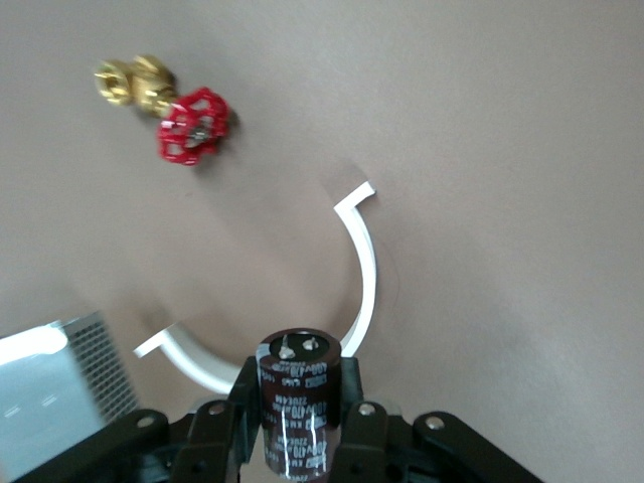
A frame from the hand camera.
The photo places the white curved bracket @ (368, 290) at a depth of two hundred forty-five millimetres.
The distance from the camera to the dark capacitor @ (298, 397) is one hundred twenty-seven millimetres.
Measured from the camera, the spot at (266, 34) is two hundred forty-nine millimetres away.
